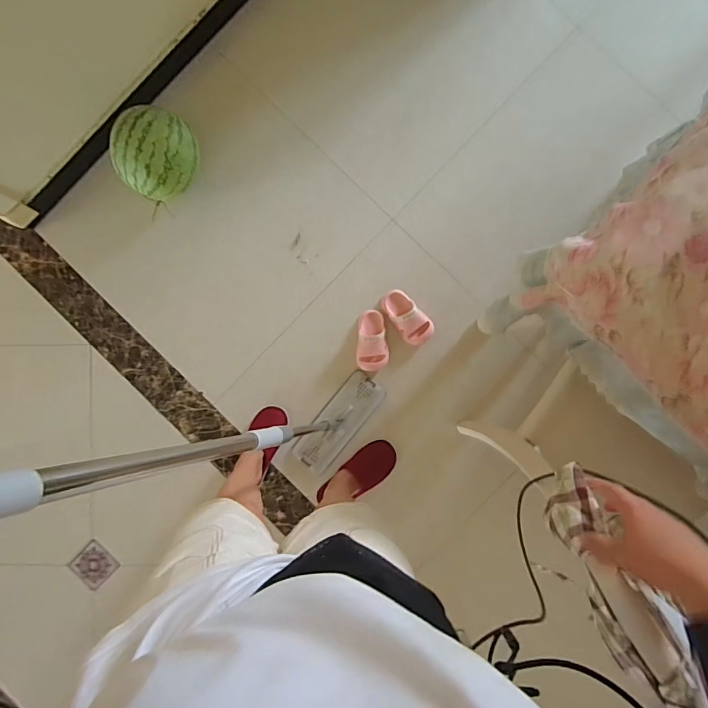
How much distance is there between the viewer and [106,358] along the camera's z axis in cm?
135.4

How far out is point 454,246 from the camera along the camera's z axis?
1.347 meters

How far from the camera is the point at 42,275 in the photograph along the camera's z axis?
4.553ft

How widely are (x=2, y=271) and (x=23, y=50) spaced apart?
2.176 feet

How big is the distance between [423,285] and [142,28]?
1.332 meters

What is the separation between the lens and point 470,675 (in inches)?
10.33

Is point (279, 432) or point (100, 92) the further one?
point (100, 92)

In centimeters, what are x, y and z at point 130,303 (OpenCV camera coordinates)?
(-71.3, -16.2, 137.7)

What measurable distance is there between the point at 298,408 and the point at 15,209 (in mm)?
1046

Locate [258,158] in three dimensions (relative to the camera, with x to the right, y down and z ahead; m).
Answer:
(-0.301, -0.614, 1.353)

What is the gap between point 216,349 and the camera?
4.571 feet

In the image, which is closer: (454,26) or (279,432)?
(279,432)

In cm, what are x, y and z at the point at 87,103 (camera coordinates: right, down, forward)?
(-90.0, -84.6, 145.7)

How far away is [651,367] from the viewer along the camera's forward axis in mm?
579

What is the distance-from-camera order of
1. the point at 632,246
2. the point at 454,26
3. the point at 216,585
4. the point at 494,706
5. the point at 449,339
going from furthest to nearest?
1. the point at 454,26
2. the point at 449,339
3. the point at 632,246
4. the point at 216,585
5. the point at 494,706

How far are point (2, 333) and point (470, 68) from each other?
1747mm

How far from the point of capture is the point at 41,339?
1381 millimetres

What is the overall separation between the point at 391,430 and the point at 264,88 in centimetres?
117.6

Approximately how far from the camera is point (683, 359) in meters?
0.545

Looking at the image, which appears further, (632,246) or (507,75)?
(507,75)

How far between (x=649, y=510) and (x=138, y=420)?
1363mm

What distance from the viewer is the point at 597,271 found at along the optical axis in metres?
0.561

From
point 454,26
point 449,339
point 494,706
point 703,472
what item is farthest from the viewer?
point 454,26
